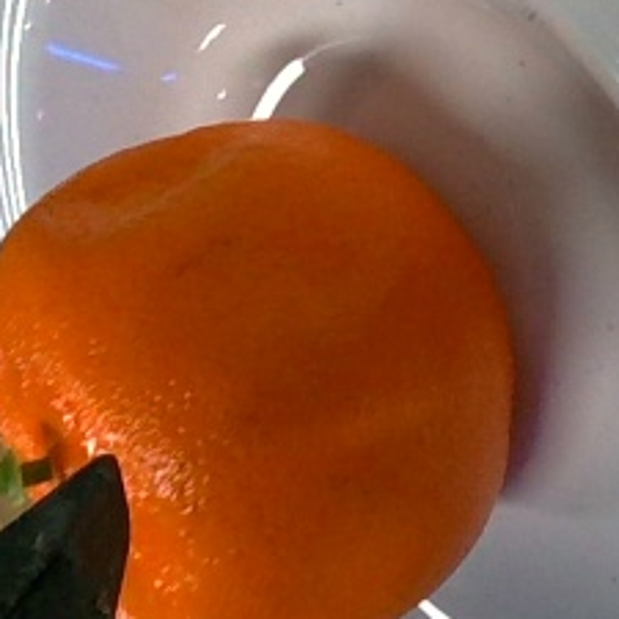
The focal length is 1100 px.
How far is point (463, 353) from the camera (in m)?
0.136
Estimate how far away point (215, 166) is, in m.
0.137
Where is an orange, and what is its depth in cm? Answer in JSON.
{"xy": [237, 309], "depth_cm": 12.3}
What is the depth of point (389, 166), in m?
0.146
